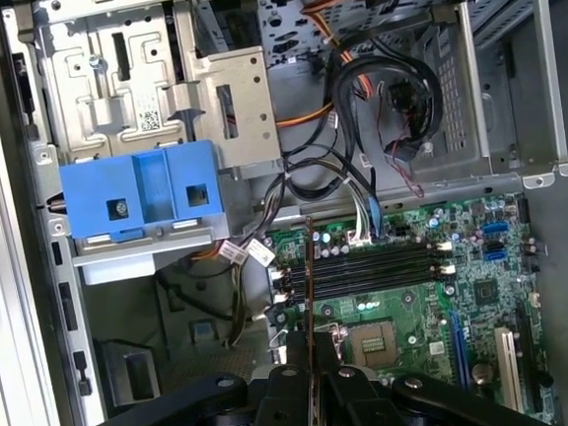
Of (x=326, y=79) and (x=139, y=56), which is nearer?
(x=139, y=56)

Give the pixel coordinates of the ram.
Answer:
[310, 280]

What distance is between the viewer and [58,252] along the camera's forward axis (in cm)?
20.8

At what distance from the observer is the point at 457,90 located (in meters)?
0.244

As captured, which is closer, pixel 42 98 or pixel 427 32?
pixel 42 98

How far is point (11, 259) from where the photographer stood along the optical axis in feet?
1.245

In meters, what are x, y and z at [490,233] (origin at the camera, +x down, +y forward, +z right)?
(0.018, 0.353, 0.188)

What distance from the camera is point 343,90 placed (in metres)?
0.283

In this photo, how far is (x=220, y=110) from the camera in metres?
0.209

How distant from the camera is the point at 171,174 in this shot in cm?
20.2

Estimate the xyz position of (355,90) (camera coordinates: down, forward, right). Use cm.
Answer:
(-10.5, 33.7, 6.1)

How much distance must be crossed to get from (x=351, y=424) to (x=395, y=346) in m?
0.298

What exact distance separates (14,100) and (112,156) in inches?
2.42

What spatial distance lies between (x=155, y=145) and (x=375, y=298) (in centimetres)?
24.2

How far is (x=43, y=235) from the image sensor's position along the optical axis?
207 mm

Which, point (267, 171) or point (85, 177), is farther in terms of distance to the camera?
point (267, 171)

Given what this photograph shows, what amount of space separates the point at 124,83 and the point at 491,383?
15.26 inches

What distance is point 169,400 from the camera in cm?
9.5
